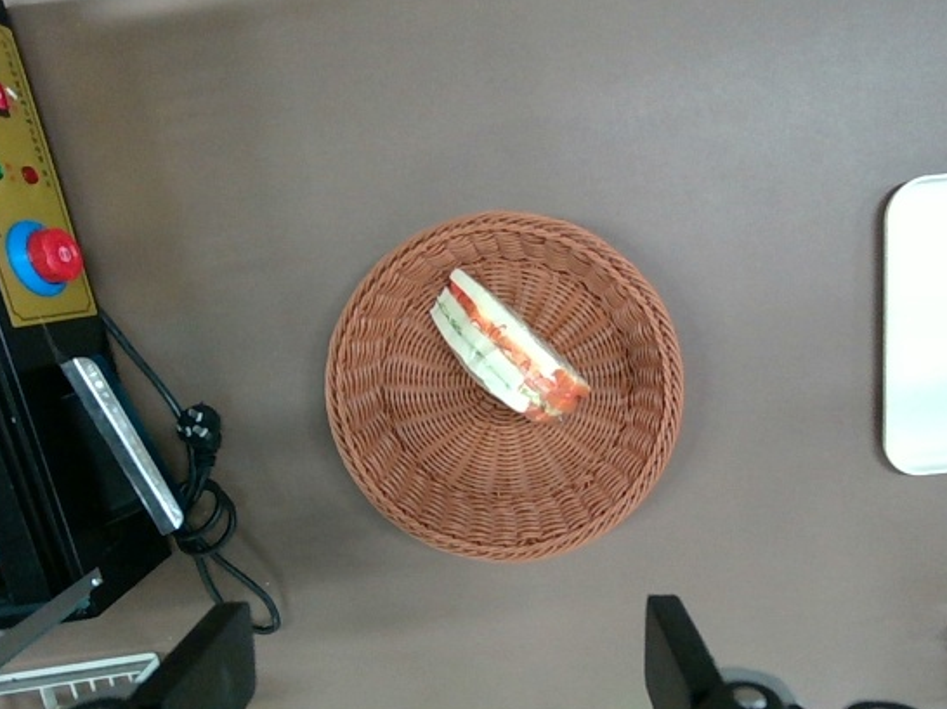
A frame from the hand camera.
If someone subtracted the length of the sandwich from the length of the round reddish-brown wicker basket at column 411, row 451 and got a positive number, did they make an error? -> no
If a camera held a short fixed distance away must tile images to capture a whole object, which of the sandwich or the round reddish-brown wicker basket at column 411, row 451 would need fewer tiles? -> the sandwich
